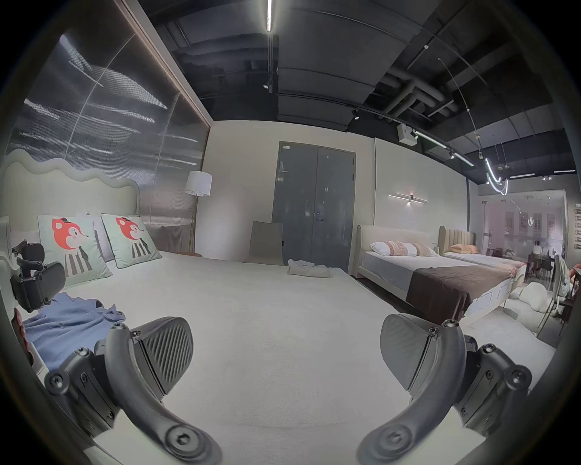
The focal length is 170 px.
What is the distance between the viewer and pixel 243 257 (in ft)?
9.334

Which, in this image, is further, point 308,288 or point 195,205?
point 195,205

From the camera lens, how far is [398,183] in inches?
118.72

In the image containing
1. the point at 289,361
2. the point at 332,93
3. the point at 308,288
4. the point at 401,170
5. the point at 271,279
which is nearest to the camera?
the point at 289,361

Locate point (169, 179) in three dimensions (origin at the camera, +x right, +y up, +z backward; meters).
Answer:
(-1.621, 0.719, -1.871)

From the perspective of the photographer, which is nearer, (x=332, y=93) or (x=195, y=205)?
(x=332, y=93)

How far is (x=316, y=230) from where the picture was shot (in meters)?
2.976

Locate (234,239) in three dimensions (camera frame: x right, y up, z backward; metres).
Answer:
(-0.944, -0.096, -2.813)

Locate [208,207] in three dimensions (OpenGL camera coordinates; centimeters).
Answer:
(-140.8, 45.6, -274.1)

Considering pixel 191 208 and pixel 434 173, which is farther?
pixel 434 173

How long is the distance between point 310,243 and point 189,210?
213.4 cm

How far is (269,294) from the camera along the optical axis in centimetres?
76.2

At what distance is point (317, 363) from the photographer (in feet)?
1.109

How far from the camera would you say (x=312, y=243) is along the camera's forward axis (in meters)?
2.984

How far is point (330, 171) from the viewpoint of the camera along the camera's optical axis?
9.640 ft

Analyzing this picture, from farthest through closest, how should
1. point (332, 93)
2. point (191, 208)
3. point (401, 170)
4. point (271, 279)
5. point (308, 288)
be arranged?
point (401, 170), point (191, 208), point (332, 93), point (271, 279), point (308, 288)

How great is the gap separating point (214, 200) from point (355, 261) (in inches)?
107.57

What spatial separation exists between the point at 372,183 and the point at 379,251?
136.8cm

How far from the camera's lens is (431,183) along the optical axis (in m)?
3.092

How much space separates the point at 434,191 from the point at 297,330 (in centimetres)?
451.3

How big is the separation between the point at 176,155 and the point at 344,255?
3.199 m

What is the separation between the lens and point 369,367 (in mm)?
308

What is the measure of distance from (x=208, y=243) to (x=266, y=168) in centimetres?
163.2
